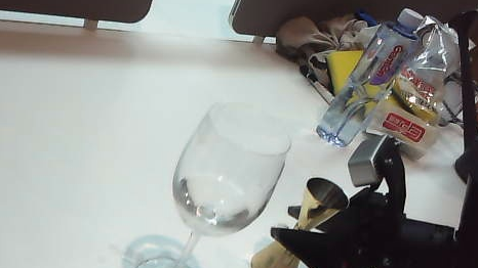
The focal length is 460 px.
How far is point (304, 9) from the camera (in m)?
1.003
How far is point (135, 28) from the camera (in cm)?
89.3
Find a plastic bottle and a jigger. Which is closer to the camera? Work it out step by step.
Plastic bottle: at (392, 44), depth ≈ 68.7 cm
Jigger: at (274, 264), depth ≈ 49.1 cm
Depths: 49.1 < 68.7
Answer: jigger
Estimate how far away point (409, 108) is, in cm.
85.8
